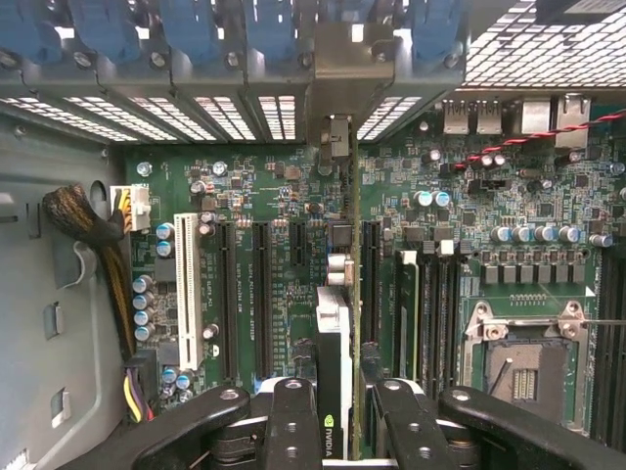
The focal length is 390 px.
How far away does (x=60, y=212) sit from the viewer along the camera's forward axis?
146 millimetres

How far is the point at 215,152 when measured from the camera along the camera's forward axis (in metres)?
0.214

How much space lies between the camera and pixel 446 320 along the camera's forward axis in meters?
0.224

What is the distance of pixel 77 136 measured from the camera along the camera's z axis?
17.4 cm

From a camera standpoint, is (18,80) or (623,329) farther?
(623,329)

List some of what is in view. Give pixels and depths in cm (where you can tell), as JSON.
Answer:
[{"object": "gpu", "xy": [333, 324]}, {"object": "motherboard", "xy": [509, 206], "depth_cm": 22.2}]

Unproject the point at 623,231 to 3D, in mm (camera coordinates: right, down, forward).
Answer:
(182, -5, 222)

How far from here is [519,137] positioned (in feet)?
0.650

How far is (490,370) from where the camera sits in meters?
0.228

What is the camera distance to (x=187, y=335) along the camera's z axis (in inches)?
8.28

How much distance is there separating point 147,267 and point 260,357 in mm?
83

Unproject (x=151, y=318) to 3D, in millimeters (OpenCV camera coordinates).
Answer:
(-91, 45, 217)

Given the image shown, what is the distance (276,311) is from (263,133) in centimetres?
10.0

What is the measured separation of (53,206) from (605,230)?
28.5 centimetres

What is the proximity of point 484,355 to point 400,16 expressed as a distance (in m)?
0.198

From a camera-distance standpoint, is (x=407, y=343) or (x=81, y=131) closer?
(x=81, y=131)

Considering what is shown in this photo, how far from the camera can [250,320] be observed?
223 mm

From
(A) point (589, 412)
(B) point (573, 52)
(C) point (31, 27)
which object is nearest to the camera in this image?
(C) point (31, 27)
